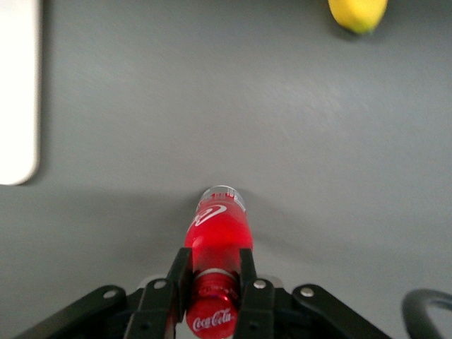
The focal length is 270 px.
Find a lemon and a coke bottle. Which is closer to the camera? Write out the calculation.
Lemon: at (358, 15), depth: about 27.3 cm
Coke bottle: at (219, 232), depth: about 17.9 cm
Comparison: 17.9 < 27.3
Answer: coke bottle
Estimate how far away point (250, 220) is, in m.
0.34
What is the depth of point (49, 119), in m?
0.33
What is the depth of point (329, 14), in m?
0.31
